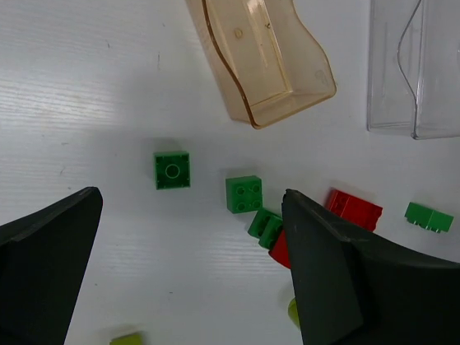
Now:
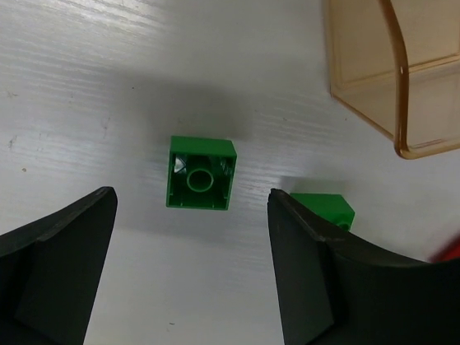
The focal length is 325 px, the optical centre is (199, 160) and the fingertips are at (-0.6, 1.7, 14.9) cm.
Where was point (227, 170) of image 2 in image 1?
[186, 162]
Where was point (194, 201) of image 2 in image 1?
[171, 184]
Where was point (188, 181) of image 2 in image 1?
[166, 172]
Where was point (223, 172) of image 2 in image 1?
[184, 164]
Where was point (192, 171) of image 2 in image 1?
[167, 166]
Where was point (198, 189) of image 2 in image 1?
[172, 176]
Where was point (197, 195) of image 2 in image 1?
[172, 180]
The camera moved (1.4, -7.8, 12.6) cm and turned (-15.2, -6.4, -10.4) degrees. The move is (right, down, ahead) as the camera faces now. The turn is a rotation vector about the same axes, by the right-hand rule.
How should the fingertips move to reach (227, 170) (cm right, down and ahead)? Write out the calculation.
Same point in image 1: (186, 162)
Lens distortion: small
Without the rotation = (186, 162) rotated by (15.2, 6.4, 10.4) degrees = (230, 75)
Shift in y = 75 - 170 = -95 px
Pixels from centre = 75 - 160 = -85 px
Depth = (focal length * move down - pixels from centre * move ahead) / shift = (325 * (-7.8) - (-85) * 12.6) / (-95) = (-2535 - (-1071)) / (-95) = -1464 / (-95) = 15.4 cm
Right of the camera = (x - centre x) * depth / focal length = (227 - 199) * 15.4 / 325 = 1.3 cm
Down from the camera = (y - centre y) * depth / focal length = (170 - 160) * 15.4 / 325 = 0.5 cm
Offset = (right, down, depth) - fingertips = (1.3, 0.5, 15.4) - (-0.6, 1.7, 14.9) = (1.9, -1.2, 0.5) cm
Would the fingertips close on that exact spot? maybe
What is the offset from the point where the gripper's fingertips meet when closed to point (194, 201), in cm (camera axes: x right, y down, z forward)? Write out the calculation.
Same point in image 1: (171, 184)
Lens distortion: small
Without the rotation = (171, 184) rotated by (15.2, 6.4, 10.4) degrees = (211, 95)
Shift in y = 95 - 201 = -106 px
Pixels from centre = 95 - 160 = -65 px
Depth = (focal length * move down - pixels from centre * move ahead) / shift = (325 * (-7.8) - (-65) * 12.6) / (-106) = (-2535 - (-819)) / (-106) = -1716 / (-106) = 16.2 cm
Right of the camera = (x - centre x) * depth / focal length = (194 - 199) * 16.2 / 325 = -0.2 cm
Down from the camera = (y - centre y) * depth / focal length = (201 - 160) * 16.2 / 325 = 2.0 cm
Offset = (right, down, depth) - fingertips = (-0.2, 2.0, 16.2) - (-0.6, 1.7, 14.9) = (0.4, 0.3, 1.3) cm
Would the fingertips close on that exact spot? maybe
